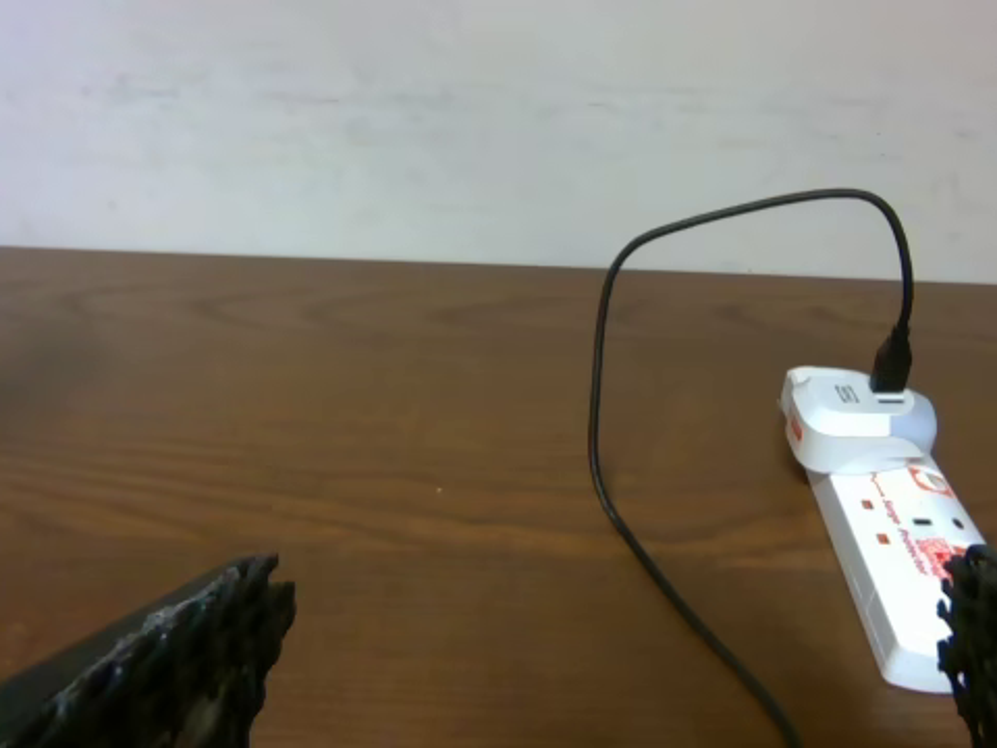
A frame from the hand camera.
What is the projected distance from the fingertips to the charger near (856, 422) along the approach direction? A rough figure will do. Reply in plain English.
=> About 218 mm.
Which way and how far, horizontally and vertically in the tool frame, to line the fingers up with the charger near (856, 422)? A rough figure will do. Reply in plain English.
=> It's 125 mm to the right and 88 mm down in the gripper's frame.
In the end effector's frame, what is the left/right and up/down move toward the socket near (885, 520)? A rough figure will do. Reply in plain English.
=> To center the socket near (885, 520) on the tool axis, the gripper moves 132 mm to the right and 121 mm down.
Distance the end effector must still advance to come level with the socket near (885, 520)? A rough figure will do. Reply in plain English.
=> 183 mm or so.
